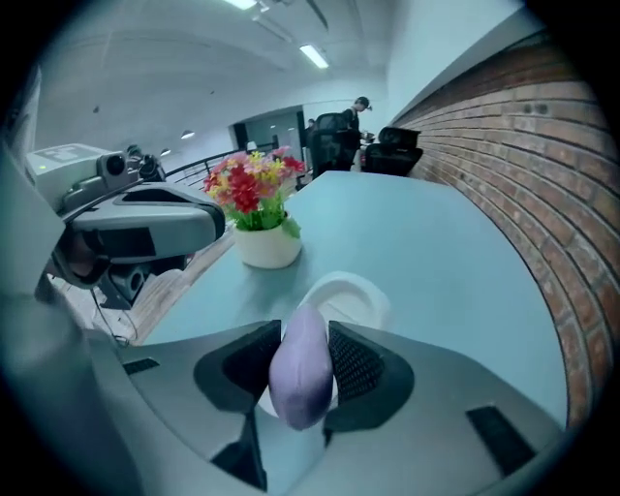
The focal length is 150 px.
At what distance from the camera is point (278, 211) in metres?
0.23

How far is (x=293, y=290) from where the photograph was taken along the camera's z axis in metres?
0.23

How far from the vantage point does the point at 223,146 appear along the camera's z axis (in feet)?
12.93

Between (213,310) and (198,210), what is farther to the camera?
(213,310)

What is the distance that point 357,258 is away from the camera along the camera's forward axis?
271 mm

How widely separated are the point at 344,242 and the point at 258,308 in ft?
0.70

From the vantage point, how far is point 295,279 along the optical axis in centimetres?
24.6

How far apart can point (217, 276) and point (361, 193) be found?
0.55 meters

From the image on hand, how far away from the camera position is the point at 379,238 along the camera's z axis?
310 mm

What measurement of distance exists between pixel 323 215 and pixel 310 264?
0.20 metres

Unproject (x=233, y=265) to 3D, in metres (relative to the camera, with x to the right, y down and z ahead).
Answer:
(-0.152, 0.034, 0.285)

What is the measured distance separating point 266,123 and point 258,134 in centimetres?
46.1

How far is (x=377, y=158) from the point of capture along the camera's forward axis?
3.325 ft

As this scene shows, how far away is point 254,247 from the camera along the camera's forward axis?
24.3 cm

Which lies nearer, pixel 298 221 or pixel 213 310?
pixel 213 310

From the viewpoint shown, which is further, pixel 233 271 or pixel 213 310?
pixel 233 271

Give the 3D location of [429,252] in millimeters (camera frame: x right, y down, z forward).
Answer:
(263, 6, 260)

